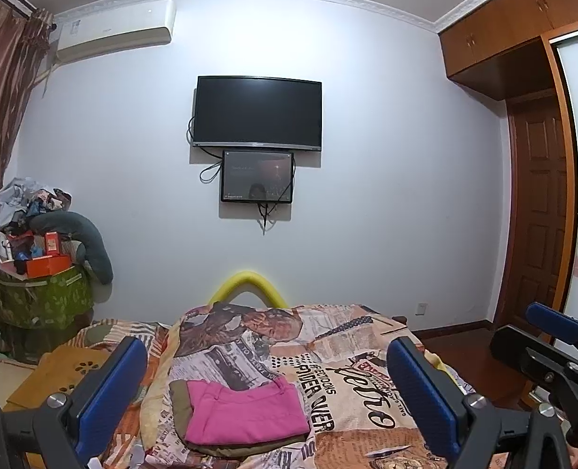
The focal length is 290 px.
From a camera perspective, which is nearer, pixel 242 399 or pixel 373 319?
pixel 242 399

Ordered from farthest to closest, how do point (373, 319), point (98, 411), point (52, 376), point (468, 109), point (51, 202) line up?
point (468, 109) → point (51, 202) → point (373, 319) → point (52, 376) → point (98, 411)

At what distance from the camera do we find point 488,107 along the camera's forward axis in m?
1.922

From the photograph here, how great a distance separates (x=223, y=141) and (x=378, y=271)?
1.280 metres

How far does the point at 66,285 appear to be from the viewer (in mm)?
1197

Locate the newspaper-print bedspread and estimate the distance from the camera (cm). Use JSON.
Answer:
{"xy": [359, 461], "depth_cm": 39.1}

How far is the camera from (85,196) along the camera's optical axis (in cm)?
148.4

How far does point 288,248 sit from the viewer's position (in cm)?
174.2

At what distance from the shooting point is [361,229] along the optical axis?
1.814 m

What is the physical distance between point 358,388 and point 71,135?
205.7 cm

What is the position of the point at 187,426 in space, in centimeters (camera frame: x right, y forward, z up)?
(-19.4, 44.9, -37.6)

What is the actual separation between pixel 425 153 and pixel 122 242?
2098 millimetres

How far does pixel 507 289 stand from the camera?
1927 millimetres

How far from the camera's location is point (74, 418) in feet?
0.182

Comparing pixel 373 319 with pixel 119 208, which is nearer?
pixel 373 319

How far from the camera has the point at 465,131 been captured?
6.216 ft

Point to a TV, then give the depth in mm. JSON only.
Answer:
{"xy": [259, 111], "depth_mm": 1555}

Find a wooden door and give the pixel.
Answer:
(540,217)

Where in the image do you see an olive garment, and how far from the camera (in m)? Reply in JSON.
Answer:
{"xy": [220, 451], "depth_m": 0.431}

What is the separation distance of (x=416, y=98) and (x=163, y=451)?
2295mm

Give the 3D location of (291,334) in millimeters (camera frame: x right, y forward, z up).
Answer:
(11, 899, -324)
